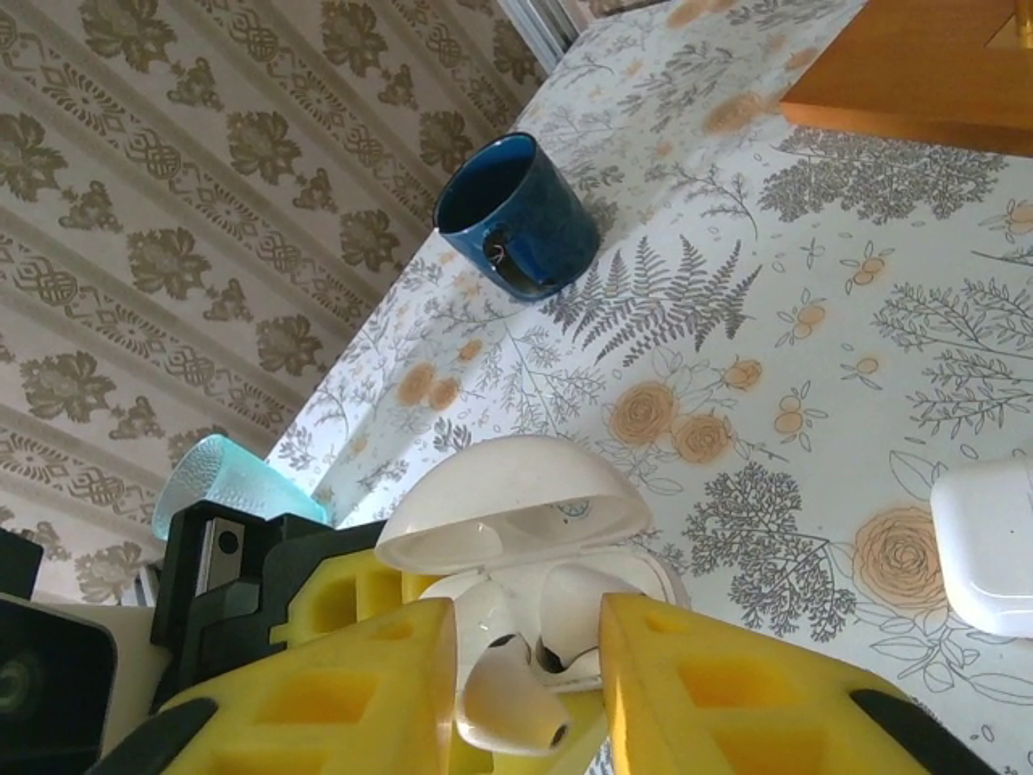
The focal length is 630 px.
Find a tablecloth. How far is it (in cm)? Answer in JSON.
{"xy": [775, 323], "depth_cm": 32.7}
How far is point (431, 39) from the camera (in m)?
0.665
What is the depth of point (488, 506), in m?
0.098
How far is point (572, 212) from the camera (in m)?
0.429
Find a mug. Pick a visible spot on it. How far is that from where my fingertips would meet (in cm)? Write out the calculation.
Where the fingertips would meet: pixel (529, 627), depth ≈ 9.3 cm
Mug: pixel (522, 213), depth ≈ 39.8 cm
Ahead = object depth - fingertip depth = 39.8 - 9.3 = 30.5 cm
Right of the fingertips ≈ -0.1 cm
Down from the fingertips ≈ -14.5 cm
Total distance = sqrt(ahead^2 + right^2 + down^2) = sqrt(30.5^2 + (-0.1)^2 + (-14.5)^2) = 33.8 cm
